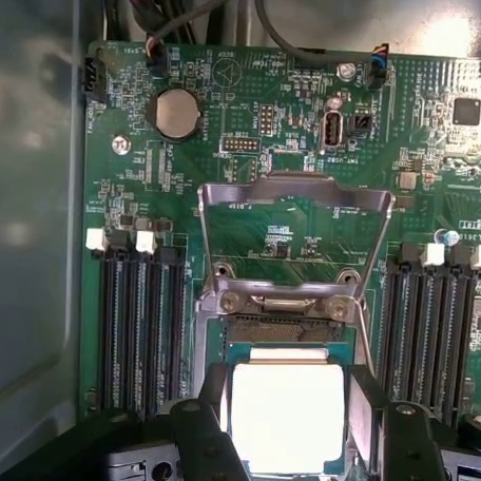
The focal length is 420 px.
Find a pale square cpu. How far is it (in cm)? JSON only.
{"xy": [287, 417], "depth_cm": 13.8}
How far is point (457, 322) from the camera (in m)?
0.176
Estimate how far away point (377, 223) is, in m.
0.178
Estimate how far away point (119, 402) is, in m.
0.187
